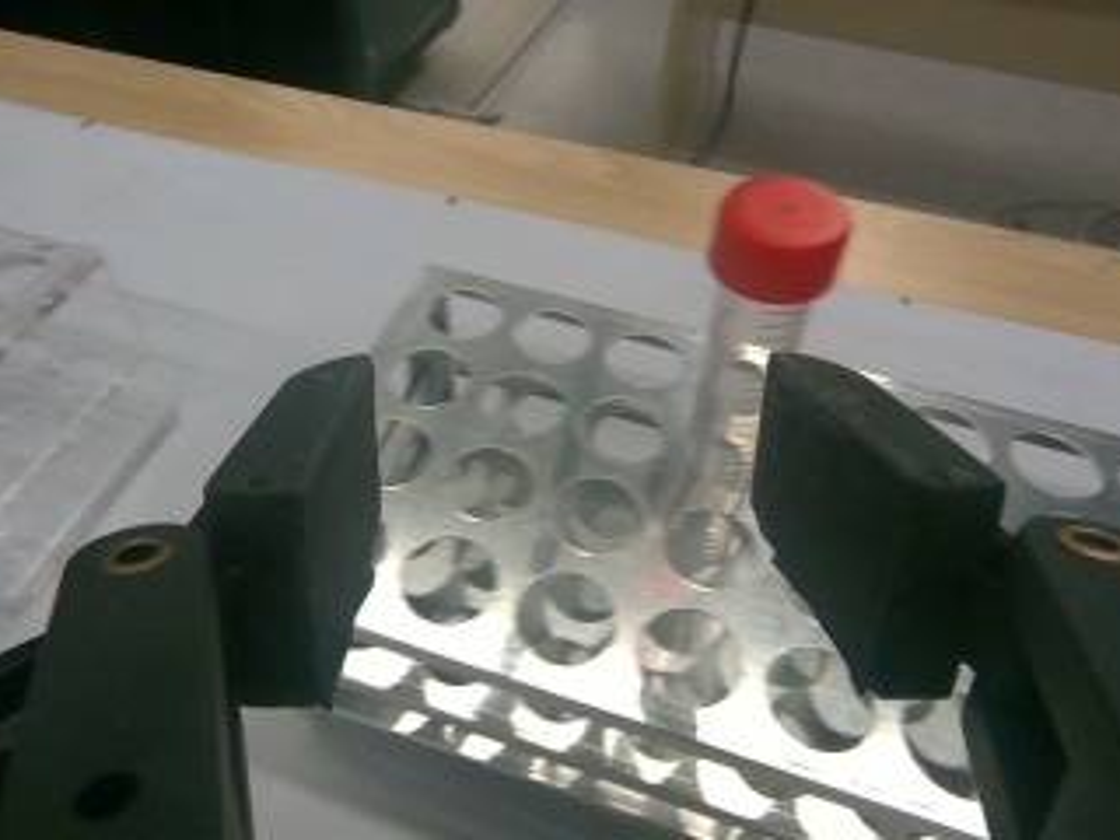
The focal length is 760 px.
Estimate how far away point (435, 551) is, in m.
0.151
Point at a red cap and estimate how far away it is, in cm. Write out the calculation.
Location: (785, 218)
Opposite edges: (720, 222), (838, 256)
Apparent span = √((838 − 720)² + (256 − 222)²) = 123 px
Physical span ≈ 1.9 cm
Depth = focal length × physical span / apparent span = 760 × 1.9 / 123 = 11.7 cm
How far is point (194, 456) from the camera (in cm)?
25.4
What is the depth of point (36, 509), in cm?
23.0
